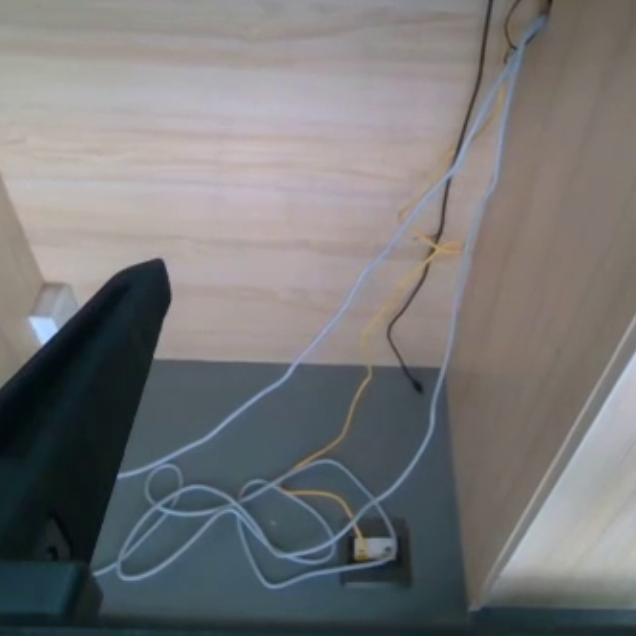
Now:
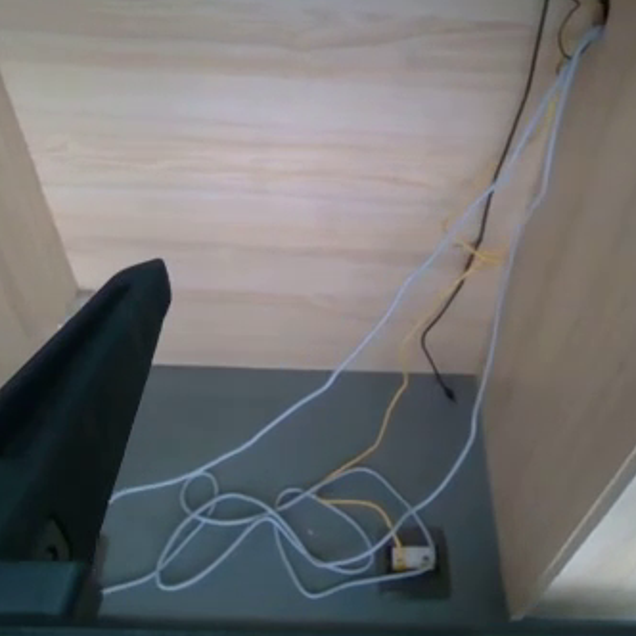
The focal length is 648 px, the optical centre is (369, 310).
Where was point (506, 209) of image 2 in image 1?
[465, 201]
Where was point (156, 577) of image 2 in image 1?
[117, 568]
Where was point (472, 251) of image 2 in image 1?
[431, 243]
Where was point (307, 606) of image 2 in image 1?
[271, 597]
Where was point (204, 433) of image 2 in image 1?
[170, 426]
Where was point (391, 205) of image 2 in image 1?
[351, 197]
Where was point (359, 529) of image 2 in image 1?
[321, 520]
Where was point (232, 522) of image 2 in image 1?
[195, 513]
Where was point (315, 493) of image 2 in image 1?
[278, 484]
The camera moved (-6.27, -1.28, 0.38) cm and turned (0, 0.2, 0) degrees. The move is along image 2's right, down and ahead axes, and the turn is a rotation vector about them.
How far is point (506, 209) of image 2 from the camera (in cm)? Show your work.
Same point in image 1: (465, 201)
Lens distortion: small
Corrected for the turn = (465, 201) rotated by (0, -0.2, 0) degrees = (463, 201)
Disparity in x = 463 - 506 = -43 px
Pixels from centre = 463 - 369 = 94 px
Depth = (focal length · move right - pixels from centre · move ahead) / disparity = (648 · (-6.27) - 94 · 0.38) / (-43) = (-4062.96 - 35.72) / (-43) = -4098.68 / (-43) = 95.3 cm
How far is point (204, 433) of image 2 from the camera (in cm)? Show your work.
Same point in image 1: (170, 426)
Lens distortion: small
Corrected for the turn = (170, 426) rotated by (0, -0.2, 0) degrees = (168, 426)
Disparity in x = 168 - 204 = -36 px
Pixels from centre = 168 - 369 = -201 px
Depth = (focal length · move right - pixels from centre · move ahead) / disparity = (648 · (-6.27) - (-201) · 0.38) / (-36) = (-4062.96 - (-76.38)) / (-36) = -3986.58 / (-36) = 110.7 cm
